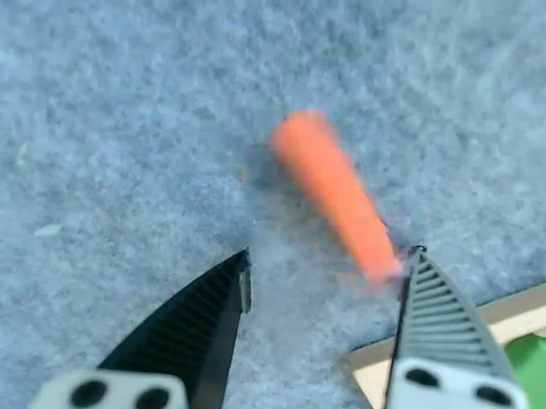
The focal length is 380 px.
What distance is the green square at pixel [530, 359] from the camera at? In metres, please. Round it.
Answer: approximately 0.13 metres
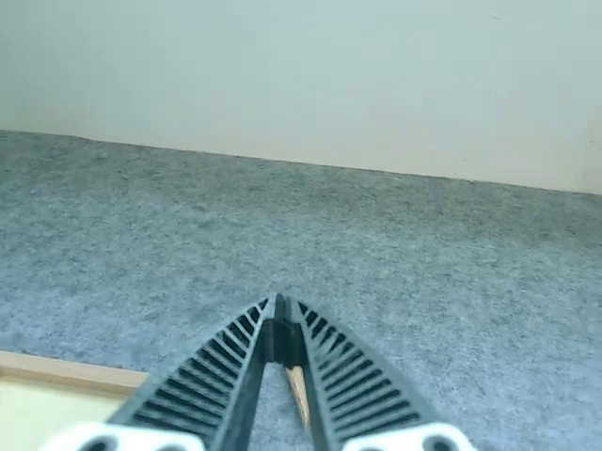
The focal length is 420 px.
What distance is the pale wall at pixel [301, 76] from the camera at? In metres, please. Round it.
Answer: approximately 0.42 metres
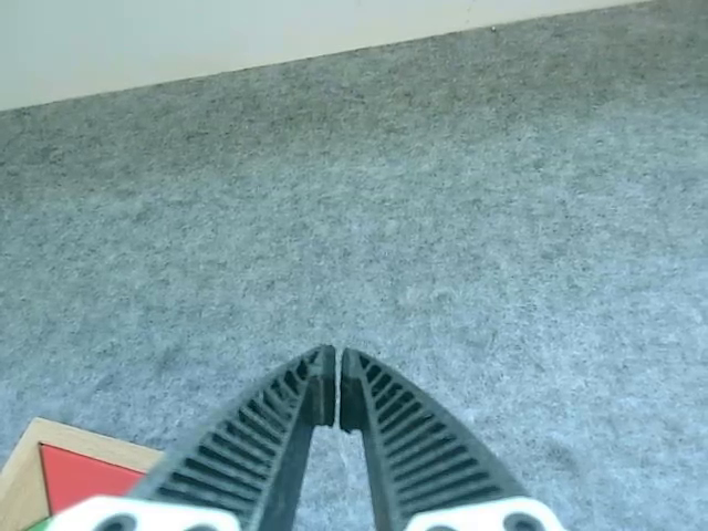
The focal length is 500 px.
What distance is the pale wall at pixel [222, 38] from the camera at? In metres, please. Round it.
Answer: approximately 0.36 metres
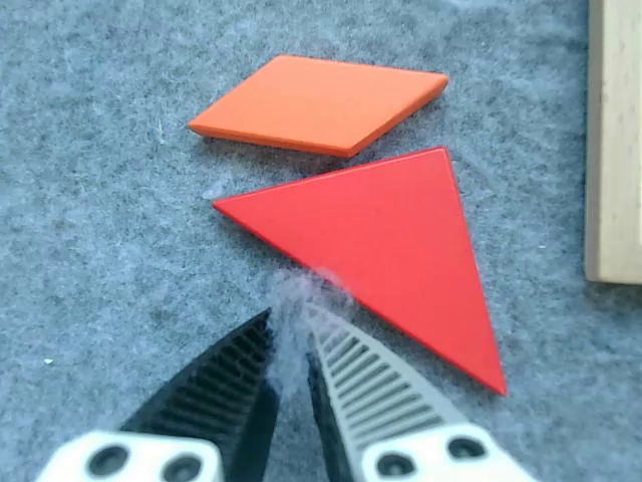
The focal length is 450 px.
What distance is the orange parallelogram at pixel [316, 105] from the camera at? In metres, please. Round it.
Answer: approximately 0.13 metres
